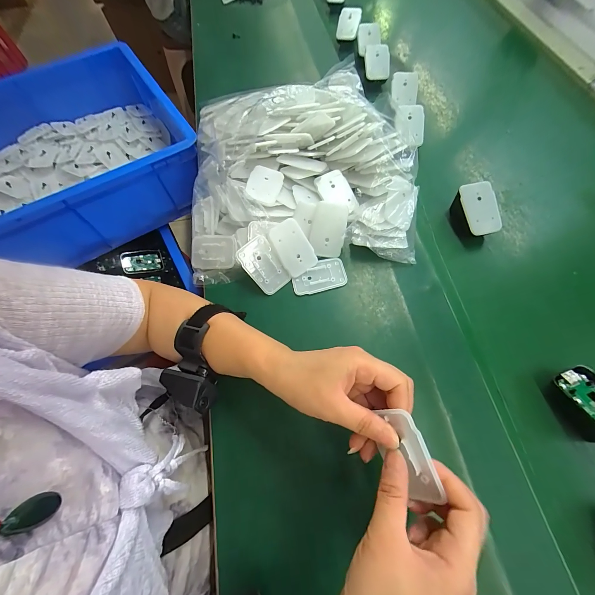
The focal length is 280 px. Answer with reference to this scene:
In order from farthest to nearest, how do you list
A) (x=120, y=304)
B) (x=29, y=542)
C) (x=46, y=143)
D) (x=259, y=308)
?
(x=46, y=143) → (x=259, y=308) → (x=120, y=304) → (x=29, y=542)

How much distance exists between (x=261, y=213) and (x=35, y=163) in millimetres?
514

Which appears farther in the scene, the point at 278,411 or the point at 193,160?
the point at 193,160

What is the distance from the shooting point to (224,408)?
295mm

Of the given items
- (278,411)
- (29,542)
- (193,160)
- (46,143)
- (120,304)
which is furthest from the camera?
(46,143)

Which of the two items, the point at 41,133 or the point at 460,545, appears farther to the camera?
the point at 41,133

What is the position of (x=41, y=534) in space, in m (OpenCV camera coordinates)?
(-0.147, 0.136, 0.158)

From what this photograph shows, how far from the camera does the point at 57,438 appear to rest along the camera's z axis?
0.183m

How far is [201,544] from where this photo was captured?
294 millimetres

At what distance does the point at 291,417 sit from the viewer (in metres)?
0.301

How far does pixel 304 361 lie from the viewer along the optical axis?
22.7 cm

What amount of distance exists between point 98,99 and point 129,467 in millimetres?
704

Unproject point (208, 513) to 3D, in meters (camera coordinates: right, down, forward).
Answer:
(-0.099, 0.240, 0.306)

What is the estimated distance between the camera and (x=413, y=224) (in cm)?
35.2

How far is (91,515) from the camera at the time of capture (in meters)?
0.184

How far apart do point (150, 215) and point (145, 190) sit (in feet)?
0.167

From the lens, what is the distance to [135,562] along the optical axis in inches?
7.78

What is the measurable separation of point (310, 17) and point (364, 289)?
2.392ft

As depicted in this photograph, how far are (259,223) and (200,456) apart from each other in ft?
0.966

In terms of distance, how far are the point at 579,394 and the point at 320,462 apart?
0.859 ft

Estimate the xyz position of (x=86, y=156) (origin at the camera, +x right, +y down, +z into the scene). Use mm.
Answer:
(-411, -275, 539)

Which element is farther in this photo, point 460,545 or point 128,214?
point 128,214

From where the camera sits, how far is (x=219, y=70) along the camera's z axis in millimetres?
643
